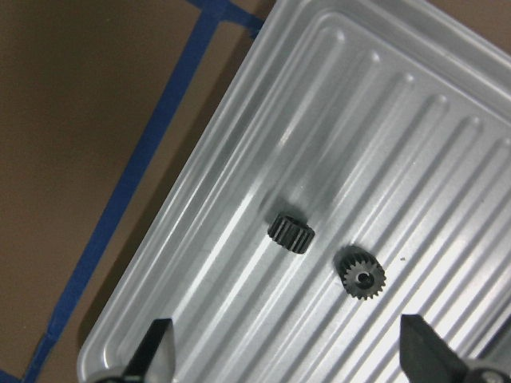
distance, fingertips to the gear at (362, 275)	5.3 centimetres.
